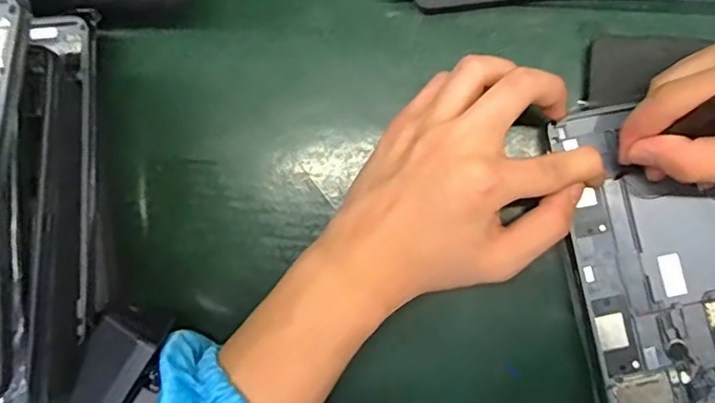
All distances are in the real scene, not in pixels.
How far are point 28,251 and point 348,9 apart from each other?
0.640 ft

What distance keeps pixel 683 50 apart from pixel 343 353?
0.237 m

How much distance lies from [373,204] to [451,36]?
0.111 metres

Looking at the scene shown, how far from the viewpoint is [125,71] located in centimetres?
33.3

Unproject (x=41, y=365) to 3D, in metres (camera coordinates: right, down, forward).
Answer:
(-0.137, 0.070, 0.288)

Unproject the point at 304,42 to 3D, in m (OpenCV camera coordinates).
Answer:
(-0.029, -0.092, 0.329)

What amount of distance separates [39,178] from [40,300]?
55mm

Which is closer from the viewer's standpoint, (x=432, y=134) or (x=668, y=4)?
(x=432, y=134)

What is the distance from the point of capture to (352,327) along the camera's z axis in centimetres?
28.1

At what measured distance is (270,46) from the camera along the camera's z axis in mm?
332

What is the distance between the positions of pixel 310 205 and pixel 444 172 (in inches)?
3.75

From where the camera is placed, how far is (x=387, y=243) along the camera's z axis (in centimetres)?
27.4

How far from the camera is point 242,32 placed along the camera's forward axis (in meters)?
0.333

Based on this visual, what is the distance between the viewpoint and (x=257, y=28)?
333 millimetres

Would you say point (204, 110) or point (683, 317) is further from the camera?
point (204, 110)

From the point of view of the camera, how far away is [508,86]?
252 millimetres

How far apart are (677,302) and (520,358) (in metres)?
0.086

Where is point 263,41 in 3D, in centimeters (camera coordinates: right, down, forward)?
(-5.3, -9.3, 33.3)

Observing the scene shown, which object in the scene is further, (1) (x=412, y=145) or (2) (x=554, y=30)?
(2) (x=554, y=30)

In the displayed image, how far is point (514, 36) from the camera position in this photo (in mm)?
309

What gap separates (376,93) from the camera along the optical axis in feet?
1.054
